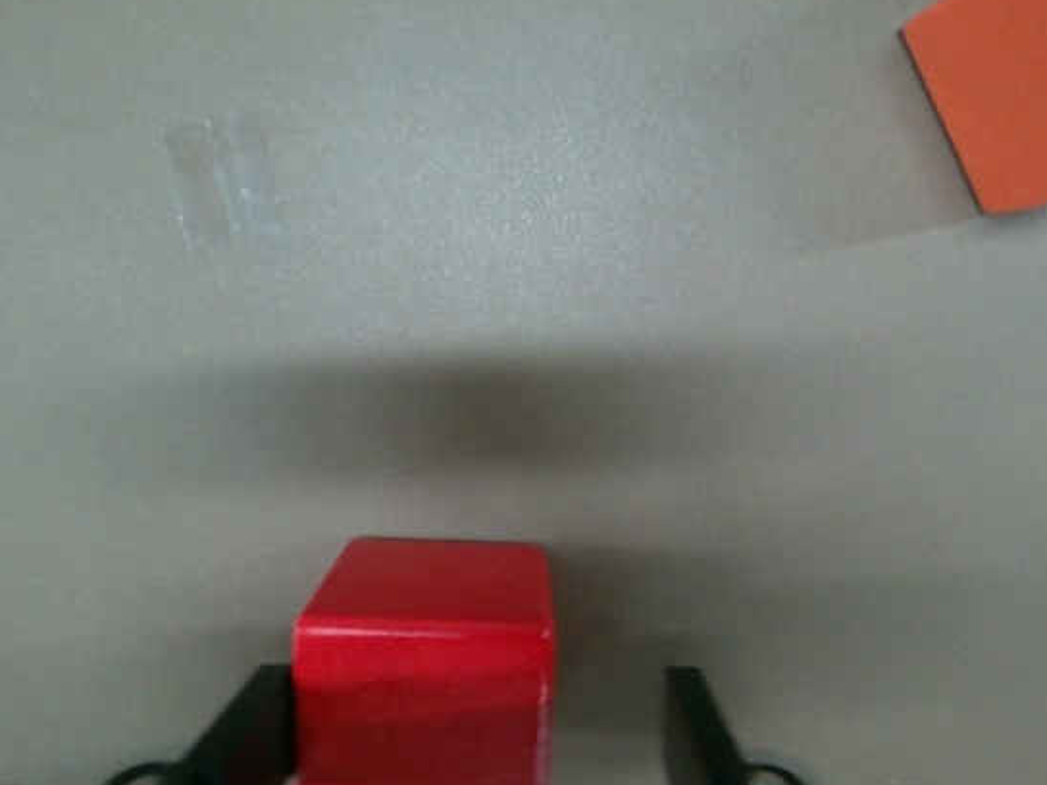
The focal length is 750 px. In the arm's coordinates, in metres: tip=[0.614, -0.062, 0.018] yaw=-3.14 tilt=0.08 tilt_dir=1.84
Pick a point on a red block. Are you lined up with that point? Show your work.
Red block: at (422, 724)
Where the gripper would land: (480, 694)
Offset right in the image ≈ -0.010 m
Offset up in the image ≈ 0.005 m, after correcting for the viewing angle (in raw pixels, the point is below the landing spot)
Image right, in the arm's axes = (cos(yaw), sin(yaw)) = (cos(-3.14), sin(-3.14)) = (-1.000, -0.002)
Image up, in the arm's axes = (-sin(yaw), cos(yaw)) = (0.002, -1.000)
Move = offset right · image right + offset up · image up = -0.010 · (-1.000, -0.002) + 0.005 · (0.002, -1.000) = (0.010, -0.005) m
Goal = tip + move = (0.614, -0.062) + (0.010, -0.005) = (0.624, -0.067) m
Distance to move = √(0.010² + (-0.005)²) = 0.011 m
Lined up (within 0.02 m)? 0.011 < 0.02, so yes
